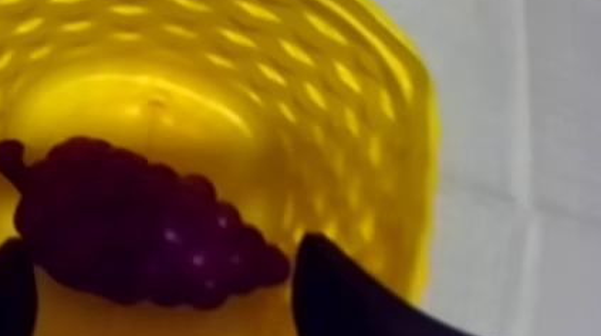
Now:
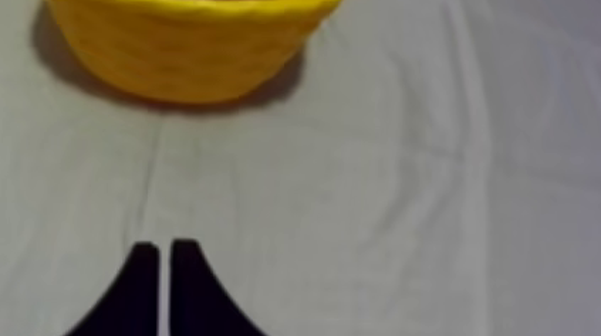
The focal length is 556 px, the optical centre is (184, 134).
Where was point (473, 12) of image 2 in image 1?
[555, 236]
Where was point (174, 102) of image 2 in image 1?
out of view
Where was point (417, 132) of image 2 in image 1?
out of view
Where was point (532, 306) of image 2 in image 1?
out of view
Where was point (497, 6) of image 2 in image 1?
[587, 214]
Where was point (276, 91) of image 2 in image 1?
out of view
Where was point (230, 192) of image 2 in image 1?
out of view
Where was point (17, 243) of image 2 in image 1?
out of view
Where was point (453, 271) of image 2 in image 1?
out of view
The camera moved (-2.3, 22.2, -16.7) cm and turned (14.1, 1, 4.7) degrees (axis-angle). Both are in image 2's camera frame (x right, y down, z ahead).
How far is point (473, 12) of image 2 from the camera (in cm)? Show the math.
Same point in image 1: (555, 236)
Lens distortion: too large to triangulate
Estimated depth ≈ 43.4 cm
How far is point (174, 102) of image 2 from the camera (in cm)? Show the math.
Same point in image 1: out of view, so can't triangulate
Estimated depth ≈ 34.4 cm
